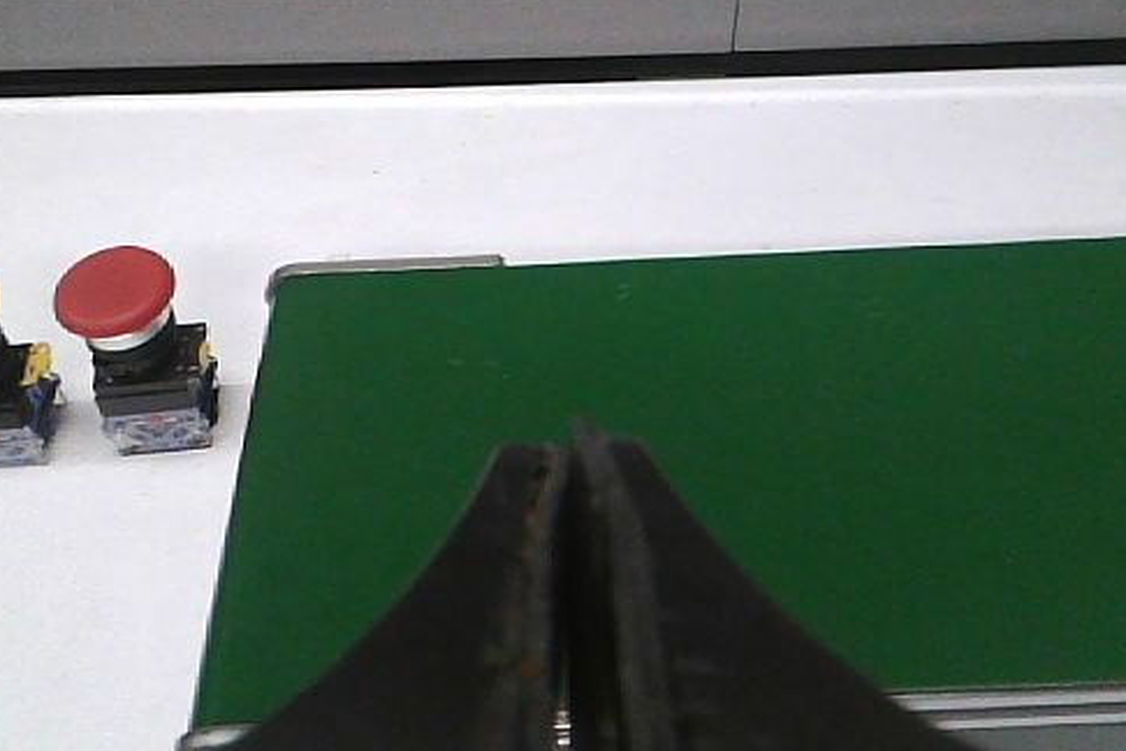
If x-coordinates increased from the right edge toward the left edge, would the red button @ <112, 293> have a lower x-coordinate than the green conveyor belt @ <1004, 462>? no
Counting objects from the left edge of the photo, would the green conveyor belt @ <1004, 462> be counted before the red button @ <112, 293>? no
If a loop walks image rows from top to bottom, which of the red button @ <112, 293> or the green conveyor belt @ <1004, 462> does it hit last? the green conveyor belt
